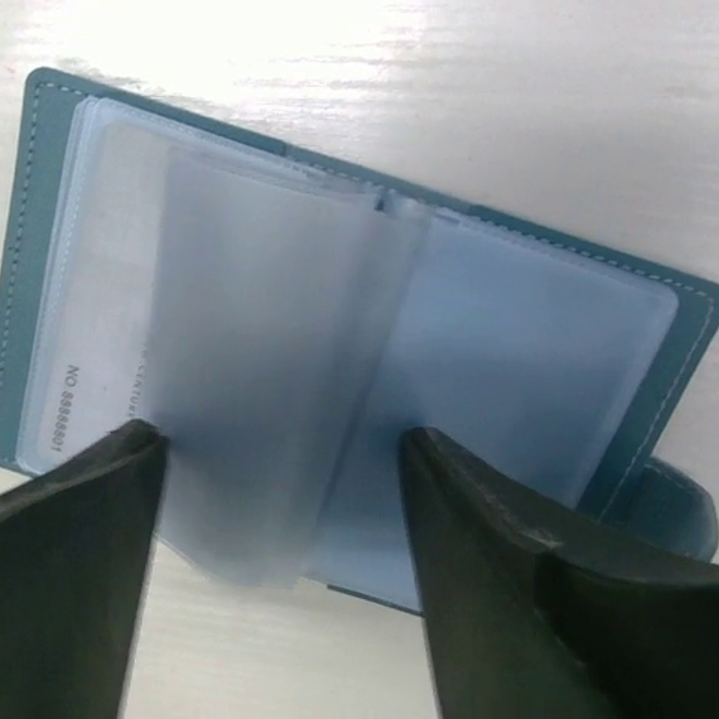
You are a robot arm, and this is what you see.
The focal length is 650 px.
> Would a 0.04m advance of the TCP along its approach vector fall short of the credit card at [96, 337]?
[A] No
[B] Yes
A
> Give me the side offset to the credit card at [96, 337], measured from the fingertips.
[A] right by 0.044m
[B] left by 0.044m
B
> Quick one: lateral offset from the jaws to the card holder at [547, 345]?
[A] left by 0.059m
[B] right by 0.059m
B
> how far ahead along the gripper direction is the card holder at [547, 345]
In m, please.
0.012m
